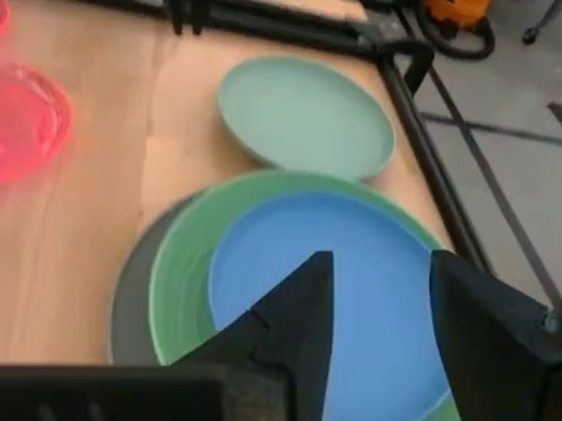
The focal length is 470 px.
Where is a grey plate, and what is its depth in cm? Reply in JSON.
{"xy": [130, 331], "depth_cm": 29.1}
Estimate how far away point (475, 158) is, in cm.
213.9
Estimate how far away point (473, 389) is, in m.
0.081
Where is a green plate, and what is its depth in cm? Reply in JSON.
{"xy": [305, 118], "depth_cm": 52.7}
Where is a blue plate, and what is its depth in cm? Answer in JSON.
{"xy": [388, 383], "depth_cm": 32.4}
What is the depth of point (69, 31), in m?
0.492
